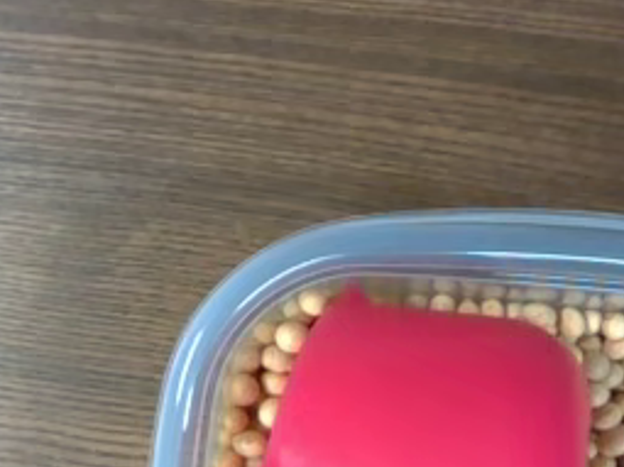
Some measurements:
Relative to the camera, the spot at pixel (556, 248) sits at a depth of 160 millimetres.
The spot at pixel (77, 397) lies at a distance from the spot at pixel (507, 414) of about 128 millimetres.
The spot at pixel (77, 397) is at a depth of 220 millimetres.
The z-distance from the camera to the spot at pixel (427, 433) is 140 millimetres.
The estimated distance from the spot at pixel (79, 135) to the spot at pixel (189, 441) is 110 millimetres.
